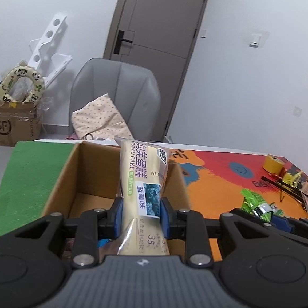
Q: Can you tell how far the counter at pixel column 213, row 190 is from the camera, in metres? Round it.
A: approximately 0.46 metres
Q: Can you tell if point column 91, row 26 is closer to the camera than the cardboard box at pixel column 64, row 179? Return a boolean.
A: false
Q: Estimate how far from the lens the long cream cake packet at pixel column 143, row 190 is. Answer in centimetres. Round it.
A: approximately 14 centimetres
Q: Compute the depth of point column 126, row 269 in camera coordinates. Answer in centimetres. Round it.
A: approximately 6 centimetres
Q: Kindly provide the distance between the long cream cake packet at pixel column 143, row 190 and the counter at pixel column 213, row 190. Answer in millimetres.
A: approximately 362 millimetres
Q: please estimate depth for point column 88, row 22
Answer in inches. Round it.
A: approximately 56 inches
